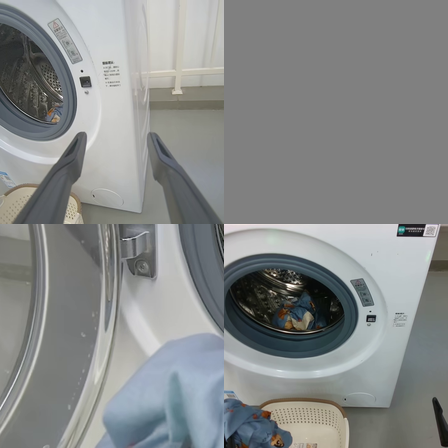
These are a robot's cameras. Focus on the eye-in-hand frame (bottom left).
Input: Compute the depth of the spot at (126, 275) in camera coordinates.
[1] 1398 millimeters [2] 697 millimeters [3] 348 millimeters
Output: 3
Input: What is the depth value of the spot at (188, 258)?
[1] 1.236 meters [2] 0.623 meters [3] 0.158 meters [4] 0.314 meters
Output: 4
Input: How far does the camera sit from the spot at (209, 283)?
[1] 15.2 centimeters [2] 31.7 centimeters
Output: 2
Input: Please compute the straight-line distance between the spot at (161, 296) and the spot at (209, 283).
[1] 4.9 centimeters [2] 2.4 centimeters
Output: 1
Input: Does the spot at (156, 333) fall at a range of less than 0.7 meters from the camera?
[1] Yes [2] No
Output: 1
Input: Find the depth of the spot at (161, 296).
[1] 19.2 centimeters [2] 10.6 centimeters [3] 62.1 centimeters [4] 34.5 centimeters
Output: 4
